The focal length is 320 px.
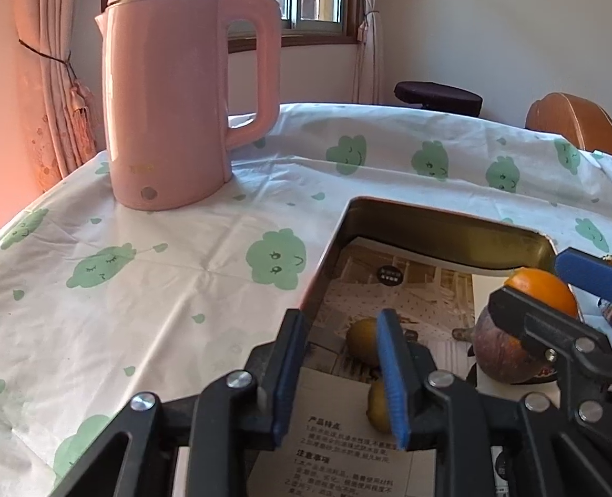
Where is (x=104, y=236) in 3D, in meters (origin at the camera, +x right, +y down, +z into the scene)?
(-0.189, -0.009, 0.259)

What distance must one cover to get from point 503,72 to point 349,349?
252.8cm

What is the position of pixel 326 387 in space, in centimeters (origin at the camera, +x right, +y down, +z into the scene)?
(0.9, 7.2, 15.4)

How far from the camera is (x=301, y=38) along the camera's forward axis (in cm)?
145.6

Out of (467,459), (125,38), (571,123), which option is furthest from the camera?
(571,123)

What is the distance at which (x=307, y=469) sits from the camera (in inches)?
4.69

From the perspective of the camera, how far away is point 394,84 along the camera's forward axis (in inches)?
87.28

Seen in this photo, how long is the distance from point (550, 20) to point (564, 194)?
2.322 meters

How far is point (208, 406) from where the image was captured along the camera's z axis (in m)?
0.070

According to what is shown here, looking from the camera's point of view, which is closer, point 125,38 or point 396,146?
point 125,38

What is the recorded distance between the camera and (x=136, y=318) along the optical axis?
0.190 meters

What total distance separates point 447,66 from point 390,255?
2.422 m

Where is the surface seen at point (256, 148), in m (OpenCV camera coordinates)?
(-0.061, -0.120, 0.373)

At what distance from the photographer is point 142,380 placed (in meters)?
0.154

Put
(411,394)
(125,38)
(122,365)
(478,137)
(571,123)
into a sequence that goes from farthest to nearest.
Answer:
(571,123) → (478,137) → (125,38) → (122,365) → (411,394)

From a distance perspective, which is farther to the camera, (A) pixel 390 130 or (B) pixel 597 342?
(A) pixel 390 130

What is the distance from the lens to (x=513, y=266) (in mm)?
208

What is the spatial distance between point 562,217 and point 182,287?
0.391m

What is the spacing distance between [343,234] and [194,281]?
0.358 ft

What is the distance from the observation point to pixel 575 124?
0.921 meters

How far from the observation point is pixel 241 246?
0.248 m

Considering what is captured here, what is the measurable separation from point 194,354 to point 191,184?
184 millimetres

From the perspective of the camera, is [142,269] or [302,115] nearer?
[142,269]
